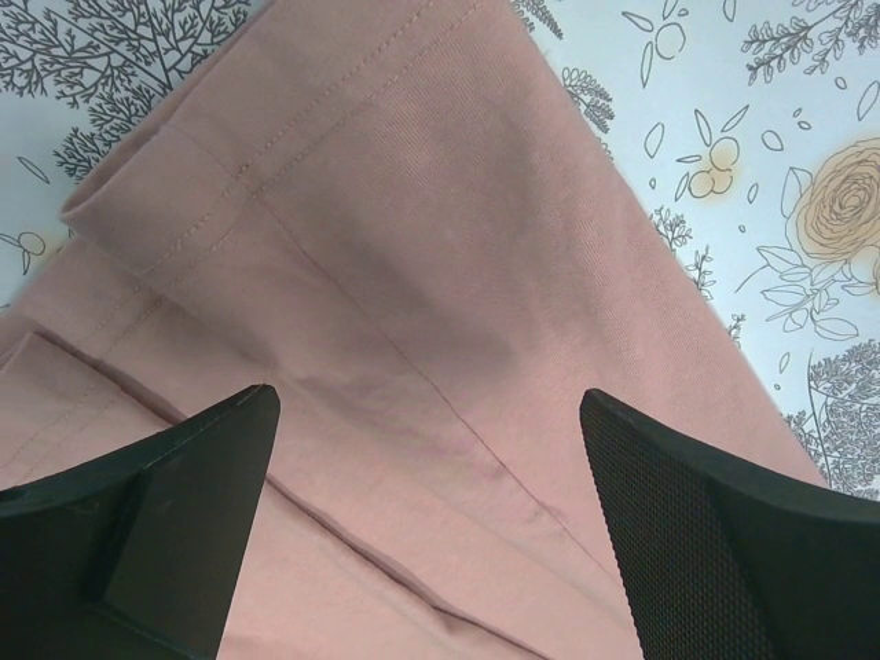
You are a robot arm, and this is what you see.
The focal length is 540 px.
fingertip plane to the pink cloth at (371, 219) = 1.4 in
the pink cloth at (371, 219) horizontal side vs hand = left
